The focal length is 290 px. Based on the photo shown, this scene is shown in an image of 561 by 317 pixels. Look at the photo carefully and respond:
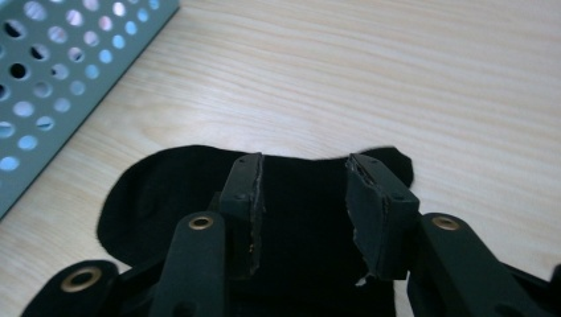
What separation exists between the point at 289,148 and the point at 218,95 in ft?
0.220

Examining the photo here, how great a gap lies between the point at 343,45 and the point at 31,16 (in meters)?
0.192

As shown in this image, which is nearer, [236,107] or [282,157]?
[282,157]

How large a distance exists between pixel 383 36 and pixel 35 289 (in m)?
0.278

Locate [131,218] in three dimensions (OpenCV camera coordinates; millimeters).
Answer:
(-87, 36, 168)

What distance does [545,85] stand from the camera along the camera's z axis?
189mm

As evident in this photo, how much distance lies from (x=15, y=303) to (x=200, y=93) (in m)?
0.162

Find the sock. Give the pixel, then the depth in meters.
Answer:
(164,192), 0.172 meters

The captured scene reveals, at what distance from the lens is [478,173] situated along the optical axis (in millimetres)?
167

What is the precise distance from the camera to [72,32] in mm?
173

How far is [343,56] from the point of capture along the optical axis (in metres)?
0.214

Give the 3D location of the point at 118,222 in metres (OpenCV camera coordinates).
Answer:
(-0.095, 0.038, 0.168)

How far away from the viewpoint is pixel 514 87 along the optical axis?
19.0cm

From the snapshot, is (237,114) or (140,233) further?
(237,114)

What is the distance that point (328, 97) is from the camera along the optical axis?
19.9 centimetres

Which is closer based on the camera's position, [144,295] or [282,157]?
[144,295]

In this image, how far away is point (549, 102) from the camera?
18.3 centimetres

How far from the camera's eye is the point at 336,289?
0.467 ft
